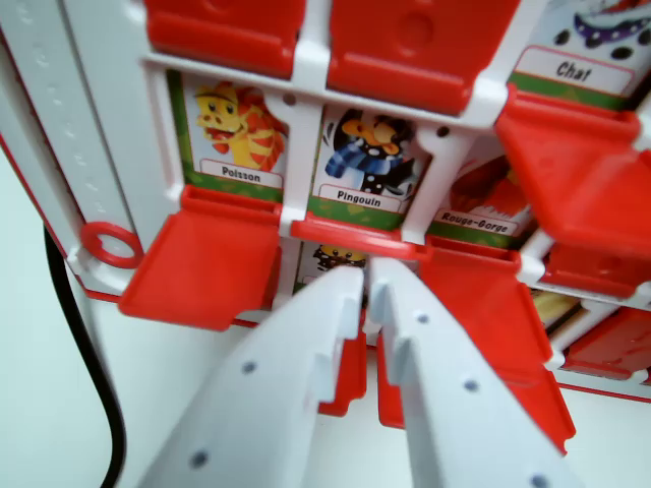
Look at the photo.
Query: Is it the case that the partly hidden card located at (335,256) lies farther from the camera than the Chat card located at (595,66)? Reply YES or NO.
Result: YES
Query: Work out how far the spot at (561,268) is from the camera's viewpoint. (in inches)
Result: It's 3.4 in away.
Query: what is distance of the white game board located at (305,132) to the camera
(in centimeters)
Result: 7.4 cm, roughly.
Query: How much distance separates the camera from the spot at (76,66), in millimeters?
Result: Around 68 mm.
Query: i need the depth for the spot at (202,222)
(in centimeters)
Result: I'd say 8.6 cm.
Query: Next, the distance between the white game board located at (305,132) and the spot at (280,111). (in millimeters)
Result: That's roughly 7 mm.
